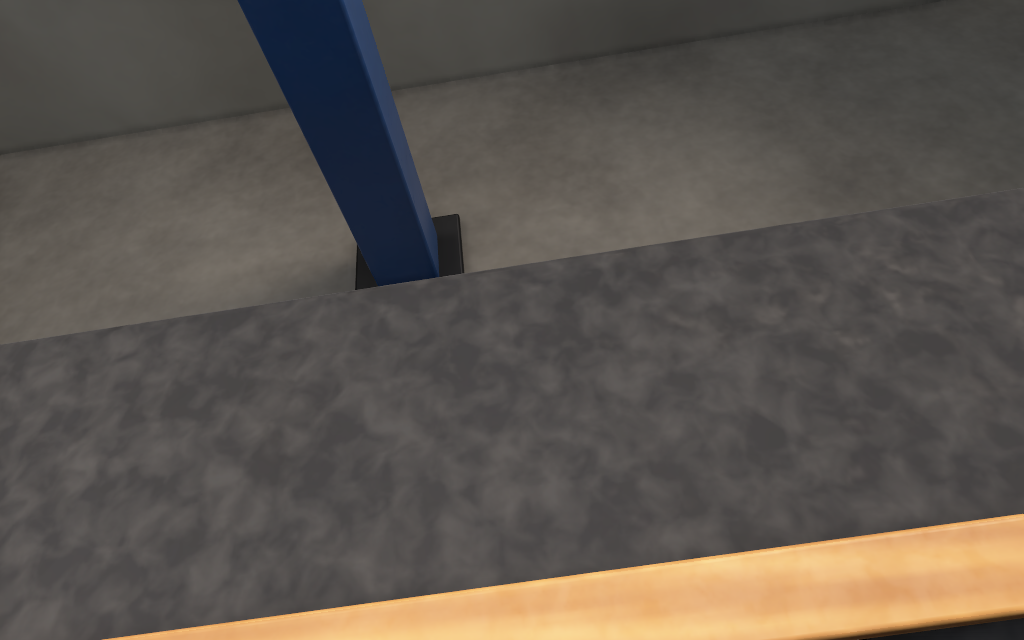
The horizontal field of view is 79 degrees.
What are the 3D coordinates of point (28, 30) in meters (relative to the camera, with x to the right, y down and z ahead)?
(-1.739, -1.041, 2.243)

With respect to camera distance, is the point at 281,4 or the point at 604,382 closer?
the point at 604,382

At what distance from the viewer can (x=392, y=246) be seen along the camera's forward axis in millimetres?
1844

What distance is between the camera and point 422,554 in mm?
740

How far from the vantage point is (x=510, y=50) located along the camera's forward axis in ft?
8.245

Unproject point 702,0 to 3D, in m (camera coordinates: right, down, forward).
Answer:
(0.740, -1.242, 2.424)

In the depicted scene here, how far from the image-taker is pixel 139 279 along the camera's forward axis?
2.185 meters

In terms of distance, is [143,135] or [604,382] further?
[143,135]

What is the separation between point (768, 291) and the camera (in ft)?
2.903

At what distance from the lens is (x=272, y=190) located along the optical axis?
2.358 metres

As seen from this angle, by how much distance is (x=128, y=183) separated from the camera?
2.471 metres

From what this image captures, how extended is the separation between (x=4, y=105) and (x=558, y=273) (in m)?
2.703

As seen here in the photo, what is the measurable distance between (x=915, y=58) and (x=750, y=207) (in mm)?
1015

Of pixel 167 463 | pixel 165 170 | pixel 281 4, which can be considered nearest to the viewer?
pixel 167 463

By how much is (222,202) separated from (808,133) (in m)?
2.161

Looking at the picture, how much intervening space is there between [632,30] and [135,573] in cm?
246.1

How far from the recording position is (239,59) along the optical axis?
2421mm

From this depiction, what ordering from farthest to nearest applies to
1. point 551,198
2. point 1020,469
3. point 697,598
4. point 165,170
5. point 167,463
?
1. point 165,170
2. point 551,198
3. point 167,463
4. point 1020,469
5. point 697,598

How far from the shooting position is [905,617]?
1.962 ft

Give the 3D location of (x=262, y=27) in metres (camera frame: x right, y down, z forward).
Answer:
(-0.502, -0.589, 1.256)

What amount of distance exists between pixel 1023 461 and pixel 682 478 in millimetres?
389

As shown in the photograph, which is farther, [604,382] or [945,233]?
[945,233]

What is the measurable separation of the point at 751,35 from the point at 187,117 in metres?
2.359
